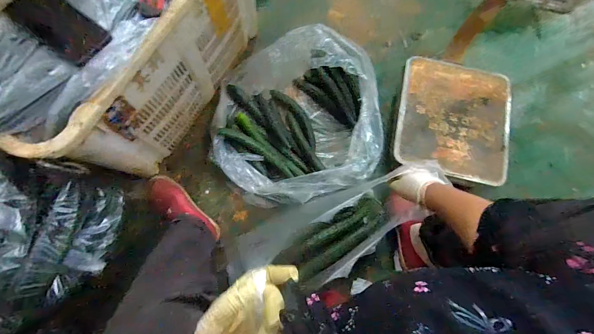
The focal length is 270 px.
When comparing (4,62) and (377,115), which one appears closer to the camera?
(4,62)

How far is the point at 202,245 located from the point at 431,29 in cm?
98.0

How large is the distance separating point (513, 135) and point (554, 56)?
0.873 feet

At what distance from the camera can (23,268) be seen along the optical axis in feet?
1.680

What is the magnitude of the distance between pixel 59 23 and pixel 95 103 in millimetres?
138

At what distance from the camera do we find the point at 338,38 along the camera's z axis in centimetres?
72.0

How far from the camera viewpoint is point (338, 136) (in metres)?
0.818

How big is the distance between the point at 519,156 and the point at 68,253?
1286mm

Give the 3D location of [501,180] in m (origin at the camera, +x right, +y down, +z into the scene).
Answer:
(0.527, 0.035, 0.706)

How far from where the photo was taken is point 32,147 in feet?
1.384

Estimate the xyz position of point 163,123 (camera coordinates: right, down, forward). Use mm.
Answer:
(-323, -104, 660)

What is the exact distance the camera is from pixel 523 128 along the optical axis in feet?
2.972

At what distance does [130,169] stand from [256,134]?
330 mm

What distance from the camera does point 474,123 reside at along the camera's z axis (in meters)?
0.748

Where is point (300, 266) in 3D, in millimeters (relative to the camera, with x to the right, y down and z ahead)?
(9, 221, 608)

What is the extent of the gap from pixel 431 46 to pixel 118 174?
104.4 centimetres

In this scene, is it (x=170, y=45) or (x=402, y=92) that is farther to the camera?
(x=402, y=92)

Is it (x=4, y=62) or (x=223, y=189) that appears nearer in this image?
(x=4, y=62)

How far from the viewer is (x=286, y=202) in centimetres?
69.9

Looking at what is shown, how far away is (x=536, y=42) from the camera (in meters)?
0.882

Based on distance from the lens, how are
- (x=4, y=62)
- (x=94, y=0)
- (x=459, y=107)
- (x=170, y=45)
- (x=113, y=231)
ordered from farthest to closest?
(x=459, y=107)
(x=113, y=231)
(x=170, y=45)
(x=94, y=0)
(x=4, y=62)

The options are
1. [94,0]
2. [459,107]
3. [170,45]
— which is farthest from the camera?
[459,107]

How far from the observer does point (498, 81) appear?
2.493 feet
